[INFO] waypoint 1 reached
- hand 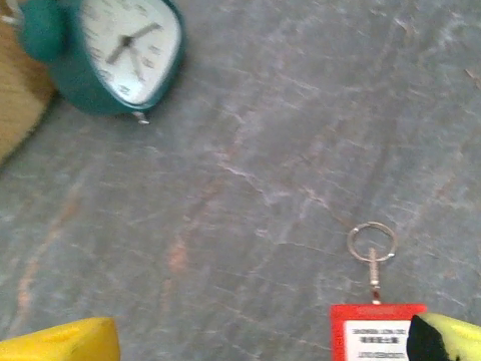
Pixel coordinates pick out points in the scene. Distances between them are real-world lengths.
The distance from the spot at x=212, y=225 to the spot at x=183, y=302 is 4 centimeters.
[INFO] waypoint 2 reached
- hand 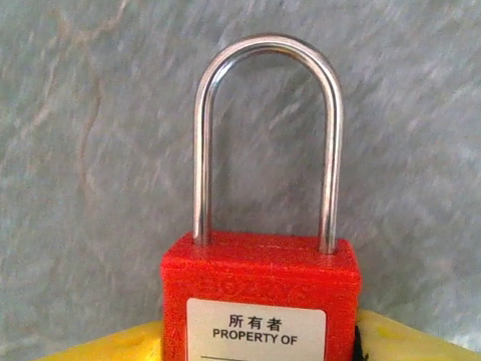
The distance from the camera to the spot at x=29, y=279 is 11 centimeters.
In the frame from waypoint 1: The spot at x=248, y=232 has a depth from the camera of 22 centimeters.
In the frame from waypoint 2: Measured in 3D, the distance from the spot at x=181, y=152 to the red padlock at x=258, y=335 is 4 centimeters.
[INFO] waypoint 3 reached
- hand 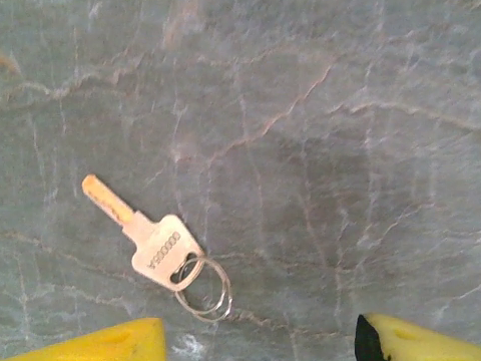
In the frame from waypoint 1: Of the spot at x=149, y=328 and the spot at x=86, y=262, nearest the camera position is the spot at x=149, y=328.
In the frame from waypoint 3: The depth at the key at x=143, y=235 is 14 centimeters.
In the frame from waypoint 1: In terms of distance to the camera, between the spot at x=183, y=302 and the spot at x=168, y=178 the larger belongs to the spot at x=168, y=178.
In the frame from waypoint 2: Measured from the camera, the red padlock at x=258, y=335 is 8 centimeters away.
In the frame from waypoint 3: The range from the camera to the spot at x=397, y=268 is 13 centimeters.
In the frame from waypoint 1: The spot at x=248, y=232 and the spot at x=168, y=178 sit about 7 centimeters from each other.
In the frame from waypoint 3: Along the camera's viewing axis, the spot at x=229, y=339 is 14 centimeters out.
